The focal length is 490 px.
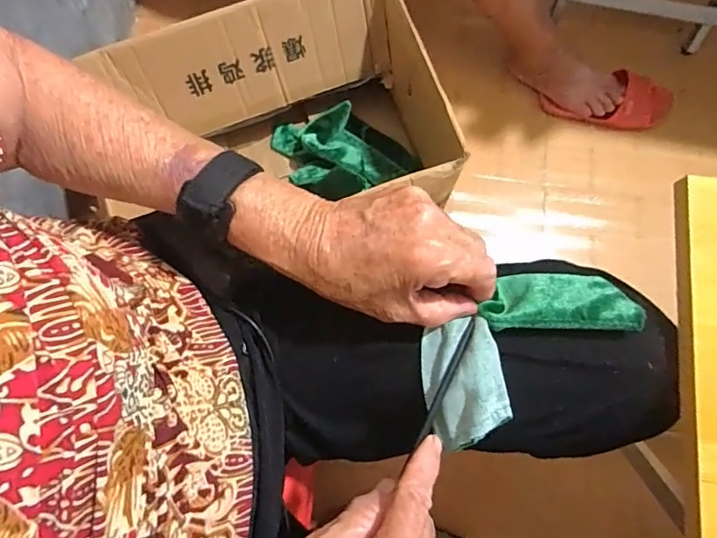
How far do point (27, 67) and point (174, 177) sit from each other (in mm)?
99

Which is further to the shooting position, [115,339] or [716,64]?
[716,64]

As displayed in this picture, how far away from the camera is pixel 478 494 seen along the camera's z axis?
768 mm

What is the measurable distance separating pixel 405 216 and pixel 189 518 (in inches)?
7.70

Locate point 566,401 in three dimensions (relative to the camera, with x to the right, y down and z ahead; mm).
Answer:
(137, 87, 321)

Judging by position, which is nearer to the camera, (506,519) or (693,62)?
(506,519)

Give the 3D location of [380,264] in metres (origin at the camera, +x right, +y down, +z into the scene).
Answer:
(0.013, -0.003, 0.273)

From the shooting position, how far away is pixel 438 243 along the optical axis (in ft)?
0.868

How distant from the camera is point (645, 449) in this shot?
58.3 centimetres

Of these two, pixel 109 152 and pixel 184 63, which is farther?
pixel 184 63

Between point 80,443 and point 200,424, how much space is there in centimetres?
7.5

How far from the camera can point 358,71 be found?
793 millimetres

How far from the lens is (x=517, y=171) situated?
2.889ft

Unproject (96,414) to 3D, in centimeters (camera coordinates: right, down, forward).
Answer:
(-11.1, 6.2, 20.7)

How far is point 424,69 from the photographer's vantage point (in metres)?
0.735

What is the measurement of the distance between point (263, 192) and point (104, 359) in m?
0.128

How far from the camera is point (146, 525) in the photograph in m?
0.235

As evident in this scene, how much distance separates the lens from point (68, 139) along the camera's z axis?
0.929 feet

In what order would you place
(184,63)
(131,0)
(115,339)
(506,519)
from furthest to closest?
(131,0)
(506,519)
(184,63)
(115,339)

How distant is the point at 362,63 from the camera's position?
78.5 cm

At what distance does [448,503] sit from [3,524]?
704mm

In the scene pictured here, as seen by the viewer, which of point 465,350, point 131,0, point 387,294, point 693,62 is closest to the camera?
point 387,294

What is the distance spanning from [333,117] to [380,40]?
139 millimetres
